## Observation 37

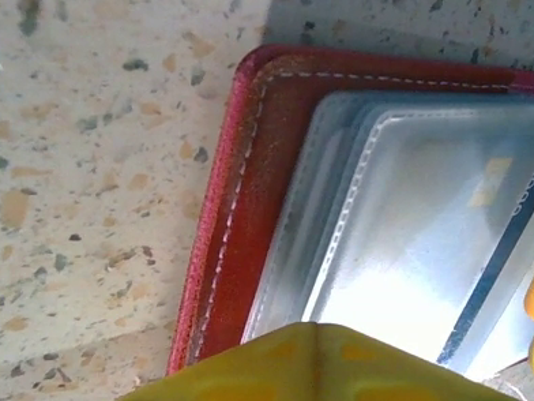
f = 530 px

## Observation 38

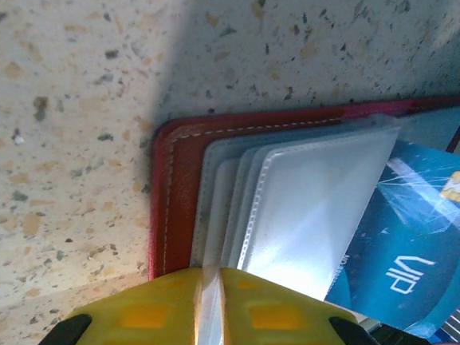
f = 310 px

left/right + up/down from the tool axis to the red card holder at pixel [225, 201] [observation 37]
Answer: 0.5 in to the left; 1.3 in up
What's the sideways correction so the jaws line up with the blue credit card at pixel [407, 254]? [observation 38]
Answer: 3.2 in to the right
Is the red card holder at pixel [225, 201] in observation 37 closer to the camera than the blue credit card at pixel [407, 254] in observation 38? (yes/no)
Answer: Yes
